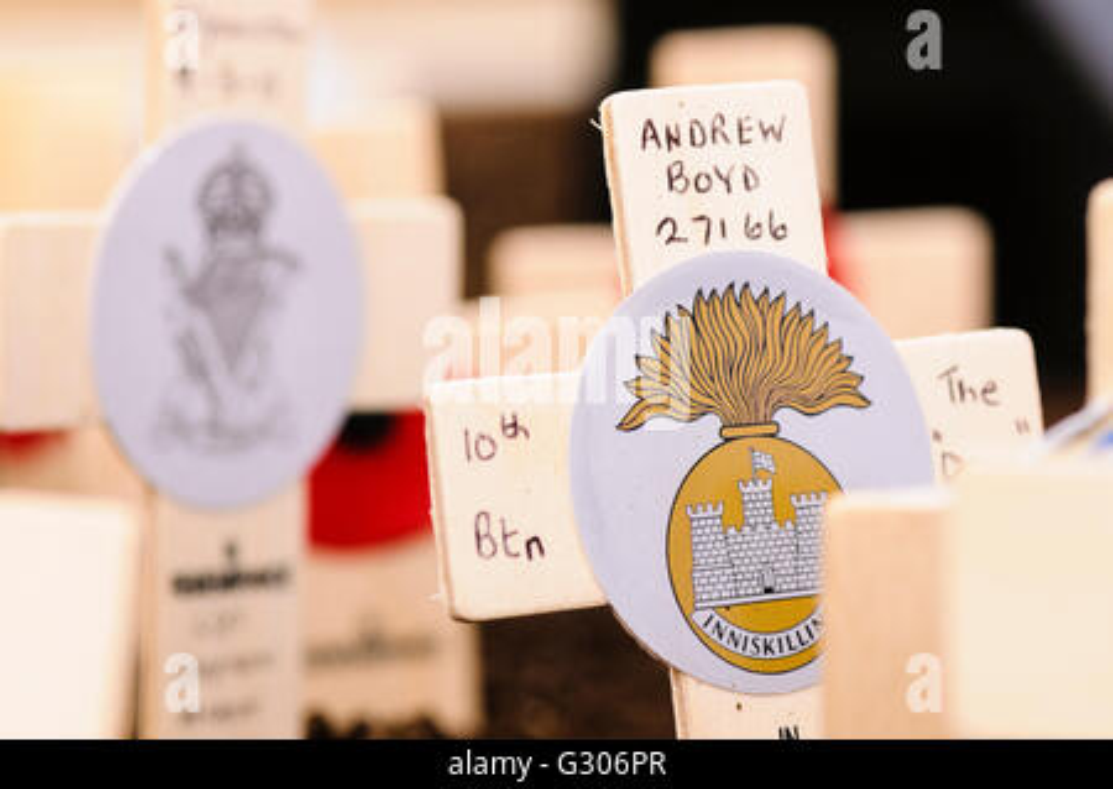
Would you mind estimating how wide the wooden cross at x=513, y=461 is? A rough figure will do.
2 in.
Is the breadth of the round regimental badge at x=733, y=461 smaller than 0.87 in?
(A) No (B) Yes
A
